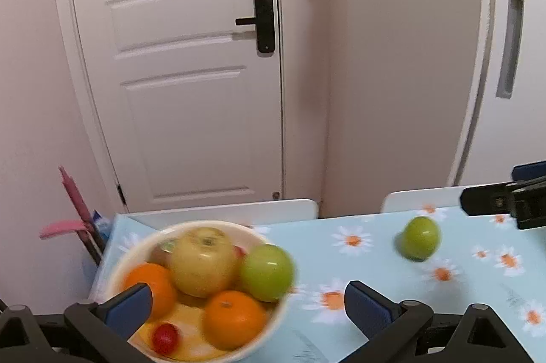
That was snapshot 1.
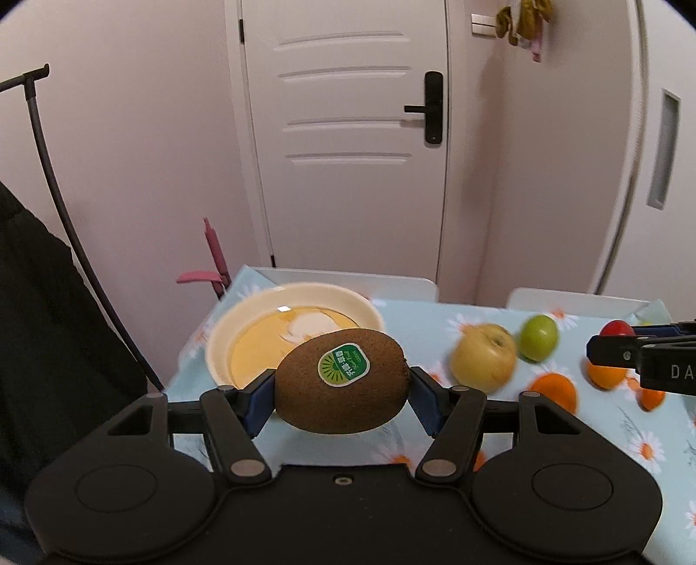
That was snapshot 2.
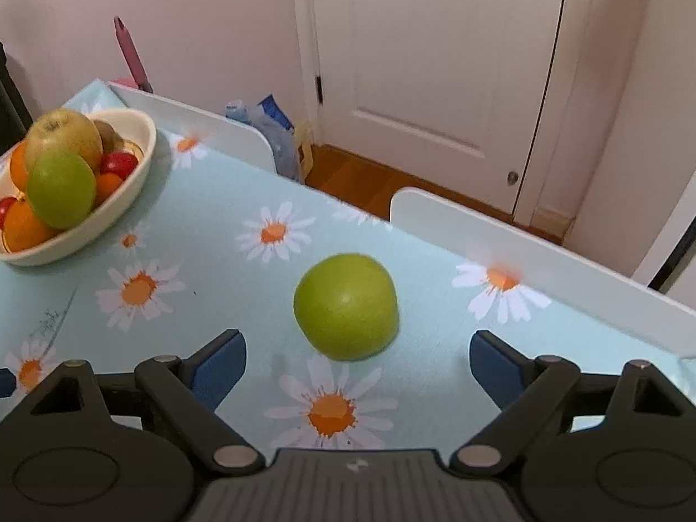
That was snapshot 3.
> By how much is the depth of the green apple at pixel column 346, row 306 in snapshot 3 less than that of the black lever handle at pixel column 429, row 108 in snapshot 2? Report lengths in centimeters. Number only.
77.7
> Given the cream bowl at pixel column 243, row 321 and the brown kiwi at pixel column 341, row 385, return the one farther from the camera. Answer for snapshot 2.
cream bowl
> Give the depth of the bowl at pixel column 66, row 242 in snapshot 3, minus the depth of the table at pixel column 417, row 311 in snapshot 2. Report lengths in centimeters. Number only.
-17.5
